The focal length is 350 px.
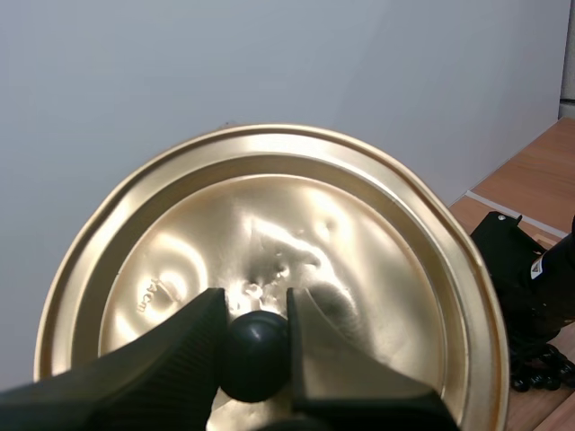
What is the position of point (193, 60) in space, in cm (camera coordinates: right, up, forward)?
(-9.3, 14.3, 32.1)

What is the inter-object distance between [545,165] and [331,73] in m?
0.466

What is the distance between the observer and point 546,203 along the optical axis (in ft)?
1.842

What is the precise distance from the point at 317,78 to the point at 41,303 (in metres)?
0.377

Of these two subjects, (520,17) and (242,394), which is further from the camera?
(520,17)

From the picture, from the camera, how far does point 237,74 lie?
346mm

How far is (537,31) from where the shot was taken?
0.544m

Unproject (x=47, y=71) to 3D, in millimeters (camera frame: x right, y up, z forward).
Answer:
(-194, 113, 271)

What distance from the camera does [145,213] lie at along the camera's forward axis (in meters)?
0.148

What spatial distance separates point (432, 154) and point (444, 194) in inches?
3.76

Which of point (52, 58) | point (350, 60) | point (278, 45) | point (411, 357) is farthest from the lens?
point (350, 60)

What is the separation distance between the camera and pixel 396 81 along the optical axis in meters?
0.450

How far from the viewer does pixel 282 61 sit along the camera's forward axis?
36.4cm

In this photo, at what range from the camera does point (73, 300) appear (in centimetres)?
14.0

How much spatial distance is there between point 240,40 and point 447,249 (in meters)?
0.293

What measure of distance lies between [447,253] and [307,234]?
0.054 m

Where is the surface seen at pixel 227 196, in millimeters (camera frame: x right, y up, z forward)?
(-28, 8, 149)

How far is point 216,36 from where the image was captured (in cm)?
32.1

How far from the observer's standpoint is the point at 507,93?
0.574 m

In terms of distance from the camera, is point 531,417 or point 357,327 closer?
point 357,327

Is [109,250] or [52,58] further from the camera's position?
[52,58]

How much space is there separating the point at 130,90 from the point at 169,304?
0.784 feet

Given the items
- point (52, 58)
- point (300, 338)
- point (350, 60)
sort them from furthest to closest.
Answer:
point (350, 60) > point (52, 58) > point (300, 338)
